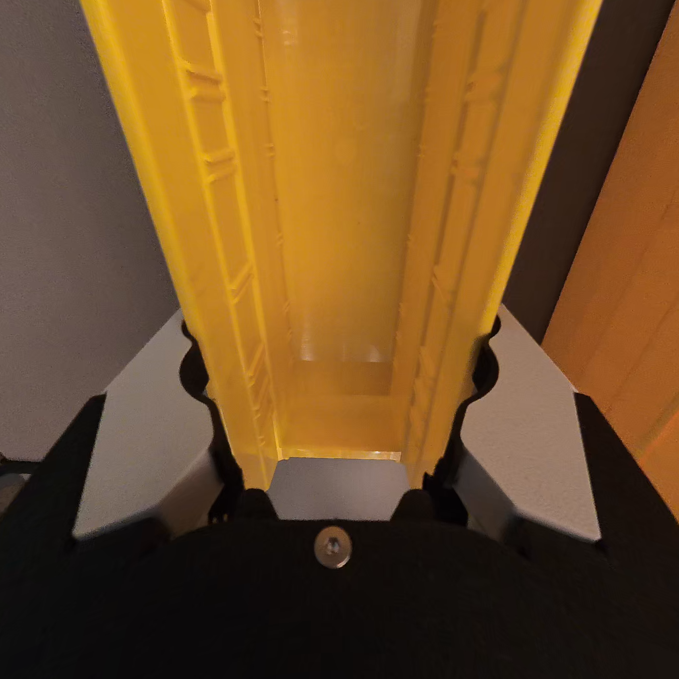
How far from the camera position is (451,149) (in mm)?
119

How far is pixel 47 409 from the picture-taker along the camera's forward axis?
0.953 feet

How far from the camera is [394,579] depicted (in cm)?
4.8

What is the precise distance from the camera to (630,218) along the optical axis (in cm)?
14.8

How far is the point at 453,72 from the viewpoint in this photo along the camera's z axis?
0.117m

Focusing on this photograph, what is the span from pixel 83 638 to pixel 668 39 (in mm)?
255

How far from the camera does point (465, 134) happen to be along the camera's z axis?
0.355 feet

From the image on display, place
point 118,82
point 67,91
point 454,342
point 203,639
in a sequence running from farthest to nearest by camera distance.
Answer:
point 67,91 > point 454,342 > point 118,82 > point 203,639

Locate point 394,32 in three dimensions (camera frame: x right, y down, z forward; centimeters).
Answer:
(2.5, -13.8, 13.5)

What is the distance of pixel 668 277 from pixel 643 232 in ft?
0.086

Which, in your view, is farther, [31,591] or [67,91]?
[67,91]

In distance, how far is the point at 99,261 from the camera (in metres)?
0.205

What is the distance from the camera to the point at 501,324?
109mm

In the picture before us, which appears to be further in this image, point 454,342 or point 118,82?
point 454,342

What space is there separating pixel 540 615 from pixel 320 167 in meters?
0.183

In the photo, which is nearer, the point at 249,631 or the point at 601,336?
the point at 249,631

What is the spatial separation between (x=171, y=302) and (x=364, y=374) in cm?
14.7

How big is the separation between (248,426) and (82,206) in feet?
0.530

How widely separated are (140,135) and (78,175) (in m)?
0.142

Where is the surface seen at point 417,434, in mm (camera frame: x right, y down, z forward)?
(45, 53, 185)

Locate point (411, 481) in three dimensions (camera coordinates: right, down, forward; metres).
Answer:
(0.045, 0.087, 0.203)

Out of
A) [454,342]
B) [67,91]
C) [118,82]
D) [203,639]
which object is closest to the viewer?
[203,639]

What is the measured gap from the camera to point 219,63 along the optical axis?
105mm
